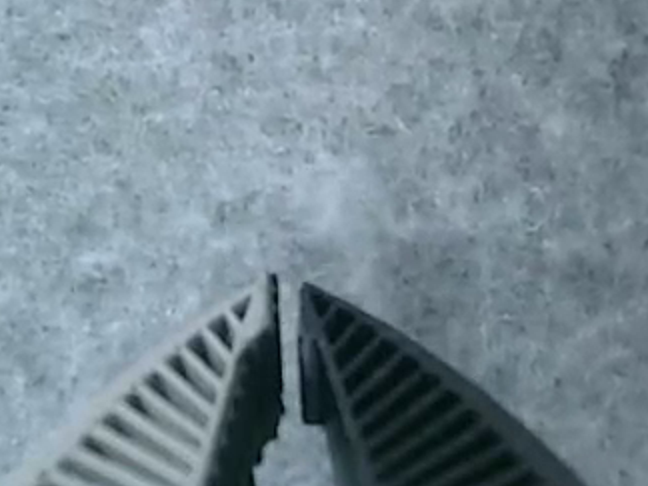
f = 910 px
The distance between the lens and the spot at pixel <575, 419> is 16 cm.
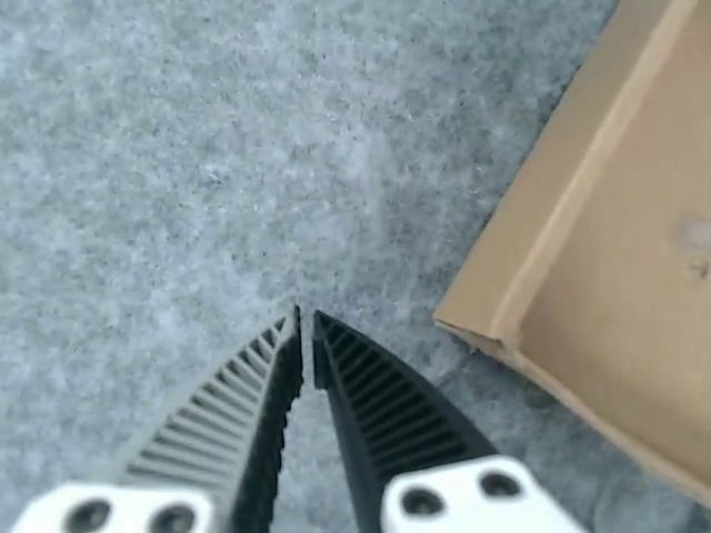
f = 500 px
The distance between the lens and the spot at pixel <314, 515> is 15 cm.
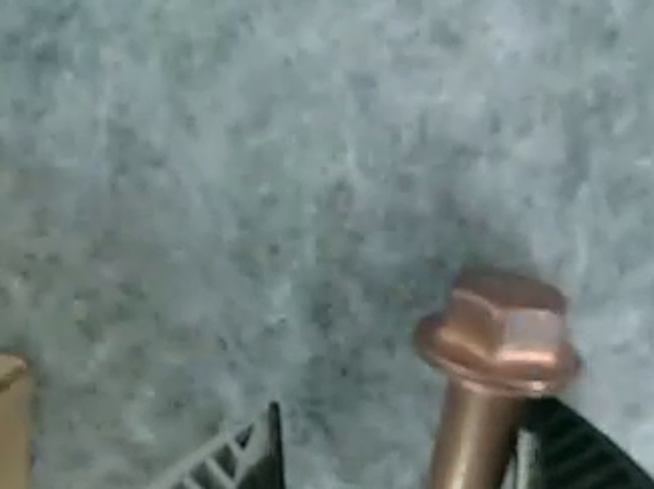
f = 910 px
The distance between the lens and the spot at pixel <542, 188> is 11 cm.
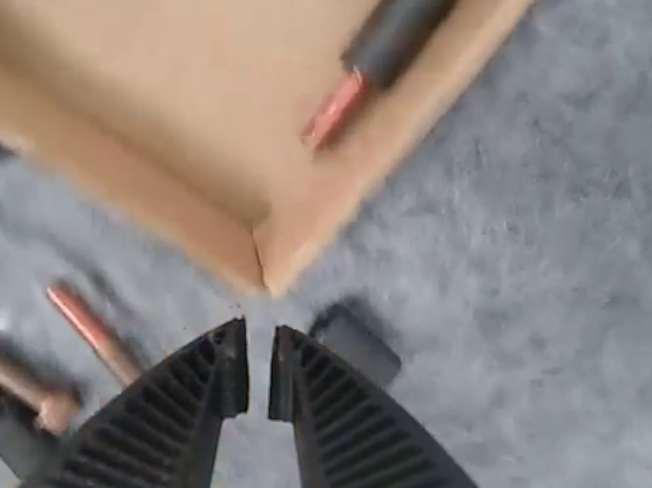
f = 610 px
The distance between the lens and the spot at pixel <252, 39> is 20 cm.
